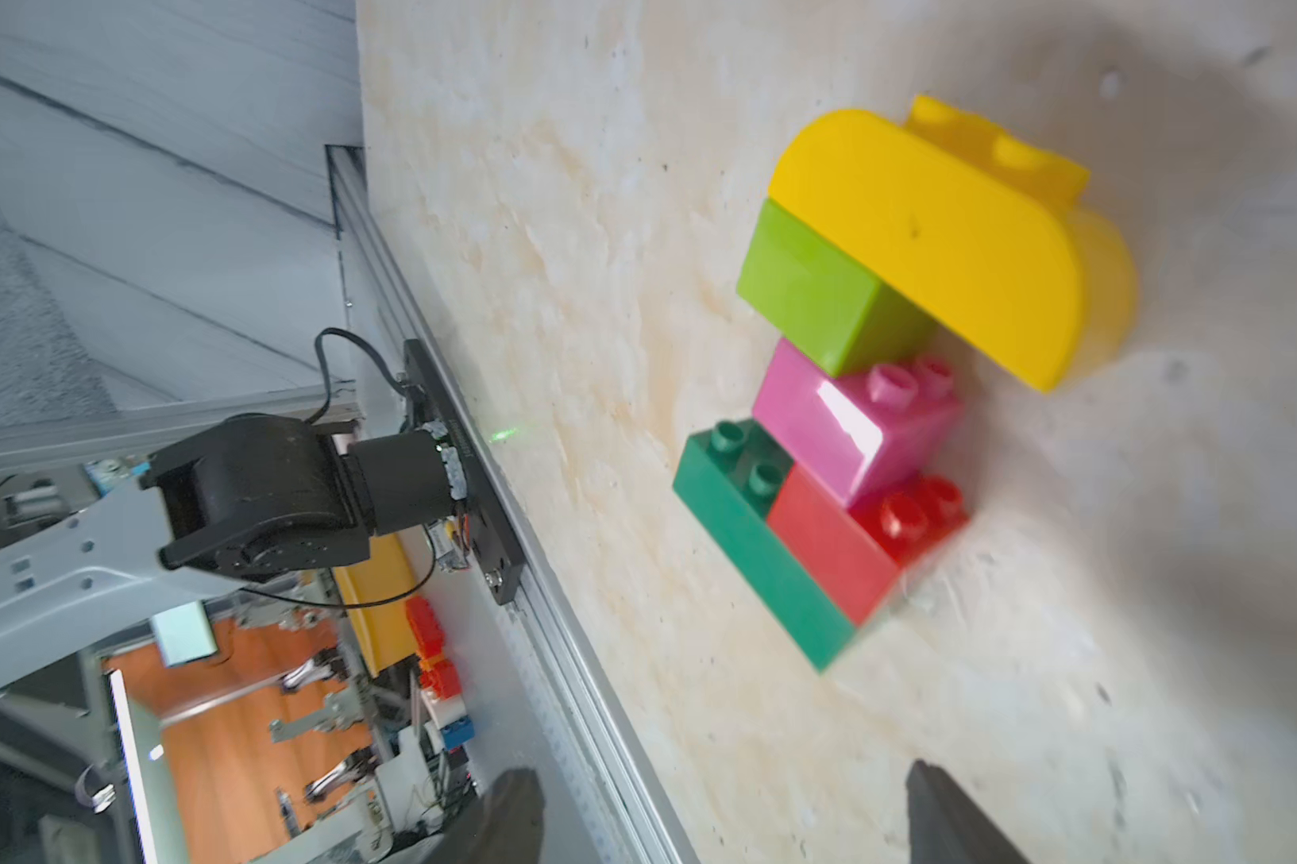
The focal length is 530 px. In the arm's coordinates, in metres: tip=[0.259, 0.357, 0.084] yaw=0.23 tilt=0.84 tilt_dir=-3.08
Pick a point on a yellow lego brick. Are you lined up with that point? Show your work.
Yellow lego brick: pixel (939, 199)
Spot straight below the gripper: (930, 619)
Error right in the picture ≈ 0.013 m
Error up in the picture ≈ 0.088 m
Picture right, in the arm's axes = (cos(yaw), sin(yaw)) = (cos(0.23), sin(0.23)) = (0.974, 0.228)
Picture up, in the arm's axes = (-sin(yaw), cos(yaw)) = (-0.228, 0.974)
Move = error right * picture right + error up * picture up = 0.013 * (0.974, 0.228) + 0.088 * (-0.228, 0.974) = (-0.007, 0.089) m
Target = tip + move = (0.259, 0.357) + (-0.007, 0.089) = (0.252, 0.446) m
Length of the move = sqrt((-0.007)^2 + 0.089^2) = 0.089 m
Lined up (within 0.02 m)? 0.089 >= 0.02, so no
